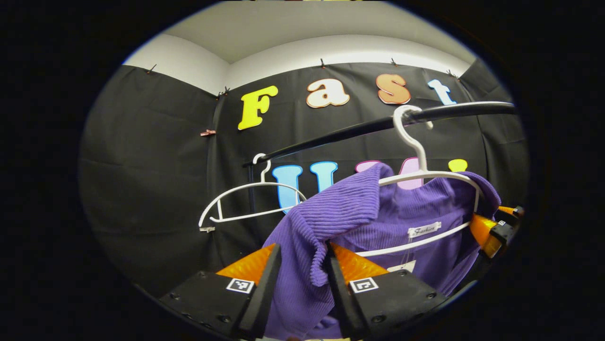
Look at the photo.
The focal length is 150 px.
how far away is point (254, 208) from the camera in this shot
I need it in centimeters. 49.1cm
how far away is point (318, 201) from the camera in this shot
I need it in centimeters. 12.6cm
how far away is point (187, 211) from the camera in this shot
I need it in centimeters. 69.7cm
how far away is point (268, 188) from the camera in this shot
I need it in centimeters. 75.5cm
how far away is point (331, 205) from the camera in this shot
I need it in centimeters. 11.6cm
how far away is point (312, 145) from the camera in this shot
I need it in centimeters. 24.9cm
